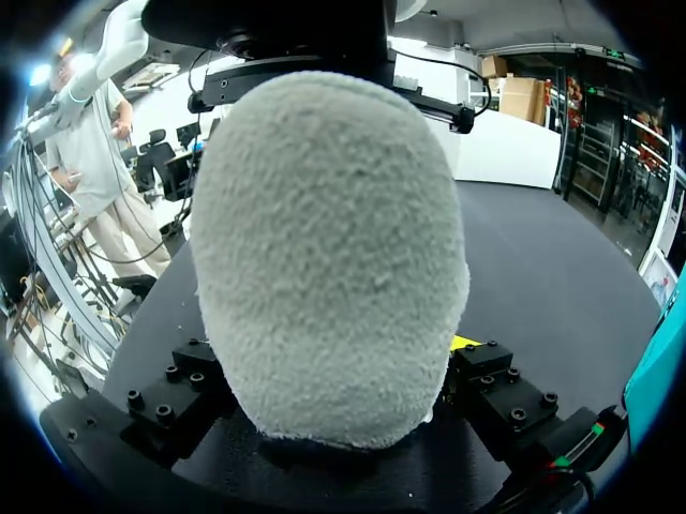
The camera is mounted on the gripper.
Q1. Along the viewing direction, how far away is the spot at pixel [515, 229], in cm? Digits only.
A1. 22.3

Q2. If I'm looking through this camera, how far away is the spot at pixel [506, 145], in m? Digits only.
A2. 0.312

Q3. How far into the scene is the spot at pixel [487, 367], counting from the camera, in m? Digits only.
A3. 0.061

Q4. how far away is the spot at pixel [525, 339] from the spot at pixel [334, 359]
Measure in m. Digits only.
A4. 0.146

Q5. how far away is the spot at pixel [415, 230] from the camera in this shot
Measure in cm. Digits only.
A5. 4.4

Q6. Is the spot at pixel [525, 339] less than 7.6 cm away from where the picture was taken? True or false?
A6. False

